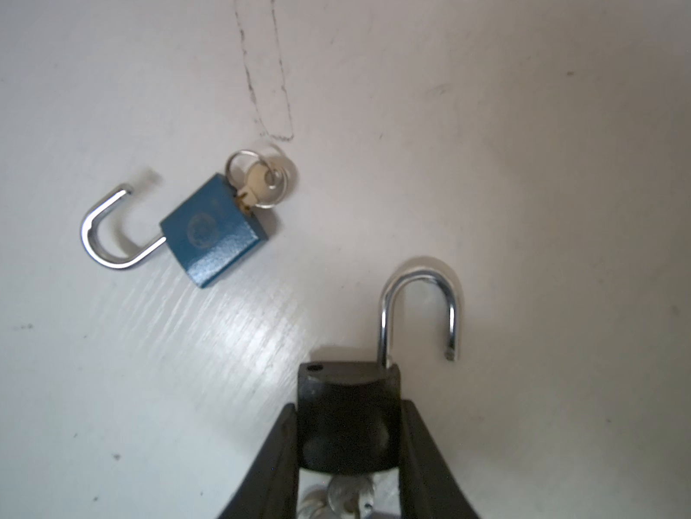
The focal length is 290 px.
Q: is the camera less than 6.3 cm away from the open shackle near (420,274)
Reply YES or NO.
A: NO.
Q: What is the depth value of the spot at pixel (30,54)? Answer in a sentence.
A: The depth is 9.6 cm.
Q: Could you check which is nearer to the camera, the spot at pixel (435,473) or the blurred key near (343,496)? Answer in a sentence.
A: The spot at pixel (435,473) is nearer.
Q: Estimate the distance from the camera to the tabletop near (553,180). Tell me briefly.
A: Looks like 9.0 cm.
Q: Which has the larger distance to the camera, the spot at pixel (326,413) or the spot at pixel (198,491)? Tell me briefly.
A: The spot at pixel (198,491), I'd say.
Q: Let me know the depth of the spot at pixel (418,269). Tell me briefly.
A: 9.5 cm or so.
